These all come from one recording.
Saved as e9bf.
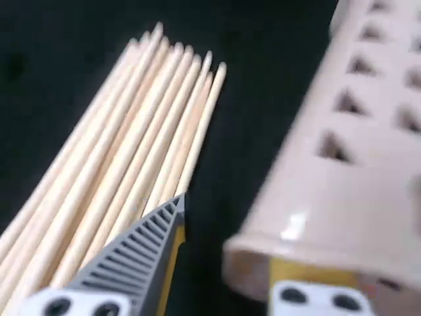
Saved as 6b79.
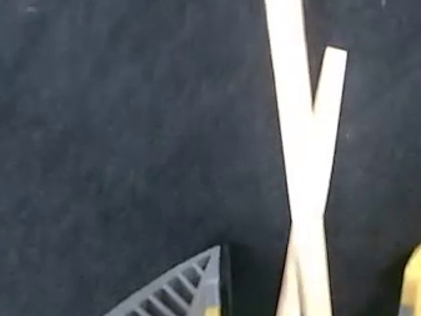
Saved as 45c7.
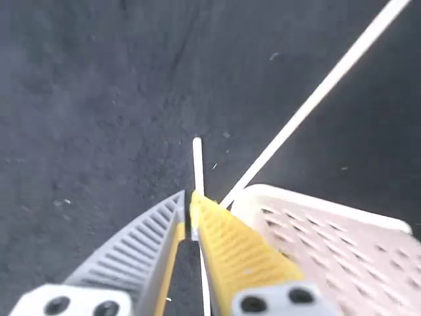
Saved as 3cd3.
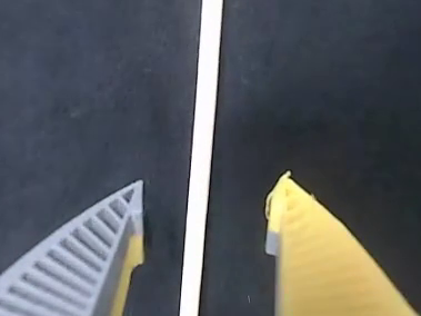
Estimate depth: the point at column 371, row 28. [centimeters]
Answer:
14.6 cm
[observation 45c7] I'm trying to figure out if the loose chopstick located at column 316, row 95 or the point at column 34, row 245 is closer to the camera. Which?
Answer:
The loose chopstick located at column 316, row 95
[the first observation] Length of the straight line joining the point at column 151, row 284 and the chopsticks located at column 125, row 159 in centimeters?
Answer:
9.5 cm
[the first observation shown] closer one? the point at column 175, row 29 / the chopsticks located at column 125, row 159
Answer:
The chopsticks located at column 125, row 159
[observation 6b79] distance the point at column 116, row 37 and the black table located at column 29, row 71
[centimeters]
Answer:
1.7 cm
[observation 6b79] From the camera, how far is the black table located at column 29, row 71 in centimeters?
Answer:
10.5 cm
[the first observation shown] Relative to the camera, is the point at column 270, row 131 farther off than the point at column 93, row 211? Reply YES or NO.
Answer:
YES
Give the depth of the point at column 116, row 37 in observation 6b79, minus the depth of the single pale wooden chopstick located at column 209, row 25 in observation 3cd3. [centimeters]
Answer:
-4.4 cm
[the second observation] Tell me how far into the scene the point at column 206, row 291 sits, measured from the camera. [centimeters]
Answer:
10.8 cm
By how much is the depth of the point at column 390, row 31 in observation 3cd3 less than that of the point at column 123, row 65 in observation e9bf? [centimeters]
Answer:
6.2 cm
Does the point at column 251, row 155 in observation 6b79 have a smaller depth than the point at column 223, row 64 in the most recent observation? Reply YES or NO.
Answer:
YES
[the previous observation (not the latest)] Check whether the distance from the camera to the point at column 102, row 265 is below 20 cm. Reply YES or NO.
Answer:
YES
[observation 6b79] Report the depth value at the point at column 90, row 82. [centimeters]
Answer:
10.5 cm
